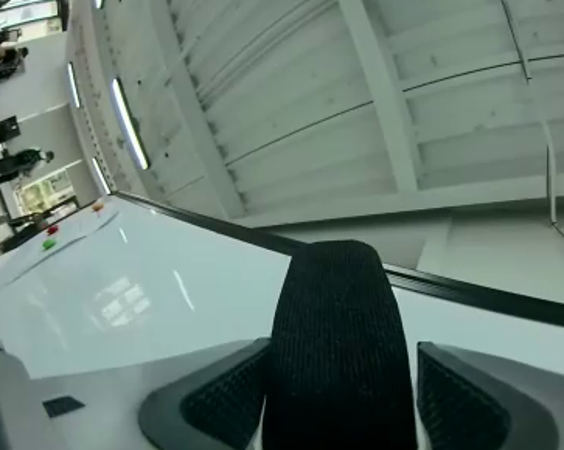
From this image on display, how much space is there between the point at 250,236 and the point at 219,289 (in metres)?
0.075

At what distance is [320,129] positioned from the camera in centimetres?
143.7

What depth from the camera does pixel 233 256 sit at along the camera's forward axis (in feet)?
0.710

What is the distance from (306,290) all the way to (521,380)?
9.6cm

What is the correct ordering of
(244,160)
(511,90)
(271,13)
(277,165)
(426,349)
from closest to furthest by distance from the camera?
(426,349), (511,90), (271,13), (277,165), (244,160)

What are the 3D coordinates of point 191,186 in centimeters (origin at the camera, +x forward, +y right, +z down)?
(293.6, -112.5, -46.4)

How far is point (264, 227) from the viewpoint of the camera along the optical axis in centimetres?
204.5

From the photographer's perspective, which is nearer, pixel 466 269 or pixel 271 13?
pixel 466 269

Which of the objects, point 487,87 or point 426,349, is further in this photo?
point 487,87

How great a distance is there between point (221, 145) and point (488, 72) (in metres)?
2.101

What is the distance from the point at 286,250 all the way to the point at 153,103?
3.354 meters

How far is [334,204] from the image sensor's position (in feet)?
4.623

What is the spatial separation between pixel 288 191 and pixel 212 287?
5.704ft

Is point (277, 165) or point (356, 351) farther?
point (277, 165)

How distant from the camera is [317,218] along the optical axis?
5.171 feet

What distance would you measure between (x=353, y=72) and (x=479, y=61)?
65.8 centimetres

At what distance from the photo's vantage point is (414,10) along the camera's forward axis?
767 millimetres

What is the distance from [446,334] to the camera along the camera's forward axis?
0.107m

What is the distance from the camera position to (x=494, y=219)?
823 mm

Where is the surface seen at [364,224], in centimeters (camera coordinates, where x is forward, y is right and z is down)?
(136.3, 49.5, -0.4)

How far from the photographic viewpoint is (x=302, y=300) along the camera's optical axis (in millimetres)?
110

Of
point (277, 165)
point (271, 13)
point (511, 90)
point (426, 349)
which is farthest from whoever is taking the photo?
point (277, 165)

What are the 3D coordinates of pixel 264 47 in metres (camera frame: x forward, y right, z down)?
(1.410, -0.170, -1.201)
